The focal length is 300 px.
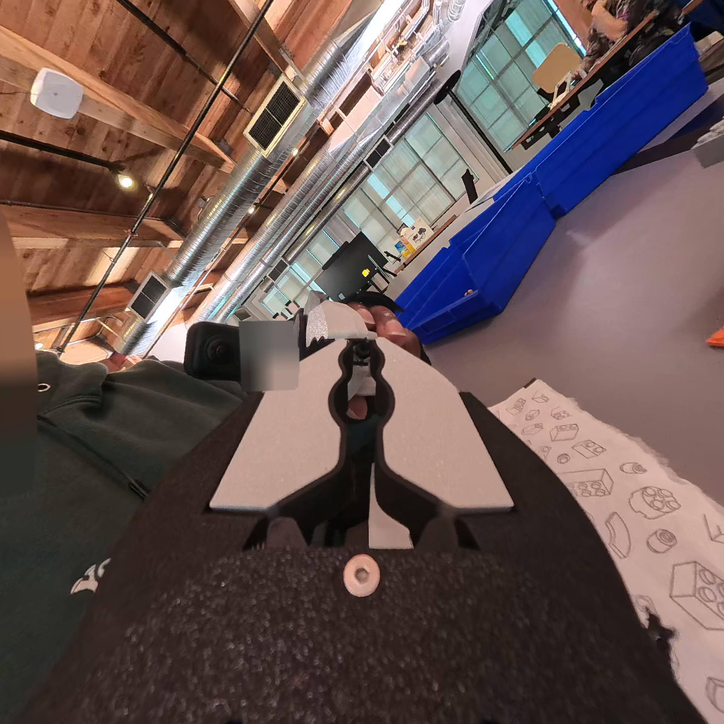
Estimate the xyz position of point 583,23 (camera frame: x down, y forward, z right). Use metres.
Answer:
(-3.363, 3.022, 2.204)

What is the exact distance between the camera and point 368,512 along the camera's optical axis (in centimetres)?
29.8

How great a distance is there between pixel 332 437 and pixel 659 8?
414.5 centimetres

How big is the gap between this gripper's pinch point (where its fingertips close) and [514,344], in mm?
267

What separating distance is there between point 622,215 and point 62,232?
3916mm

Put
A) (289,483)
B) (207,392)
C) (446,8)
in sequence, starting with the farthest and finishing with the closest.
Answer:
(446,8), (207,392), (289,483)

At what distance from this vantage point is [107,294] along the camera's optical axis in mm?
3941

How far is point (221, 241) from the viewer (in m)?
3.963

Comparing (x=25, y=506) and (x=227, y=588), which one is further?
(x=25, y=506)

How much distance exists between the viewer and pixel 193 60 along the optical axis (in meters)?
2.684

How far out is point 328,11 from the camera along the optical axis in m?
3.187

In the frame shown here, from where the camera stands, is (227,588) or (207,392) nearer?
(227,588)

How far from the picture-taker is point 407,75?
4513 millimetres

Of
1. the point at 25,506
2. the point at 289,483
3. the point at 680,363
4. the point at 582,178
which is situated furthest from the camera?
the point at 582,178

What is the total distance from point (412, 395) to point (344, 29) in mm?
4390

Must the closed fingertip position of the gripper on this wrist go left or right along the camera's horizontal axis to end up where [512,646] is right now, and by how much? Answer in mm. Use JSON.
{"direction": "right", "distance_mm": 21}

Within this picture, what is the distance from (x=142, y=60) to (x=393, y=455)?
3.894 m

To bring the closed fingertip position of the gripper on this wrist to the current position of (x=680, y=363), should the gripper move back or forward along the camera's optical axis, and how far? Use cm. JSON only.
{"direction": "forward", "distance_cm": 3.9}

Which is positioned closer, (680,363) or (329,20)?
(680,363)

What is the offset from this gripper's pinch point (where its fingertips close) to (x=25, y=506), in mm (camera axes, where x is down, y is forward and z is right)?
(109, 68, -235)

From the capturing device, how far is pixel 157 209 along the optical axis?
12.109 feet

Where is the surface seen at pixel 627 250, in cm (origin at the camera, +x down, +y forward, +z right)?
(-11.7, 31.9, 27.9)

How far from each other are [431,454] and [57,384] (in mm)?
381

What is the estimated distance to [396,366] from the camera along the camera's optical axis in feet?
0.352

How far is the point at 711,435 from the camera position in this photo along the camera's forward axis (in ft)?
0.474

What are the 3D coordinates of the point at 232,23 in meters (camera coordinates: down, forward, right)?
(-3.048, 2.732, -1.168)

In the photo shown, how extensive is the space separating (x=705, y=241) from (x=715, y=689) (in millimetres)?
303
